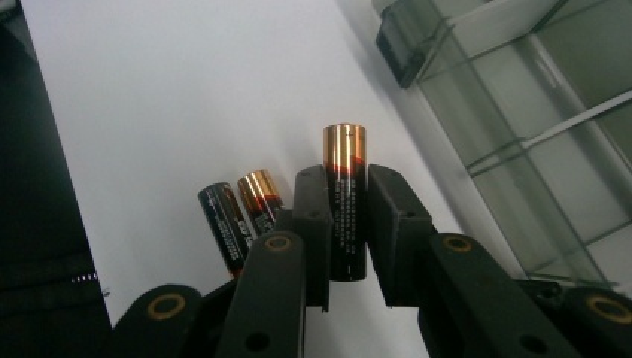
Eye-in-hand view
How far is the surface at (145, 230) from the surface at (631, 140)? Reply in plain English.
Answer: The distance of the surface at (145, 230) from the surface at (631, 140) is about 211 millimetres.
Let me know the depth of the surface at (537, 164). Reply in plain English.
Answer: Judging by eye, the surface at (537, 164) is 143 millimetres from the camera.
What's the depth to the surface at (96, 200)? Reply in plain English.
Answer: The range from the camera to the surface at (96, 200) is 146 millimetres.
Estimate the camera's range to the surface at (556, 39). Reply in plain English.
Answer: The picture puts the surface at (556, 39) at a depth of 149 millimetres.
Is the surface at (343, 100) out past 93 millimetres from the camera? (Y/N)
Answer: Y.
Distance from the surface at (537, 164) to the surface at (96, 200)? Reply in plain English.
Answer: A straight line from the surface at (96, 200) to the surface at (537, 164) would be 199 millimetres long.
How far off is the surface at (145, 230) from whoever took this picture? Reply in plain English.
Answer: Measured from the camera, the surface at (145, 230) is 143 millimetres away.
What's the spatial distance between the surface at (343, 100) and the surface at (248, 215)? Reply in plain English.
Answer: The Euclidean distance from the surface at (343, 100) to the surface at (248, 215) measures 69 millimetres.
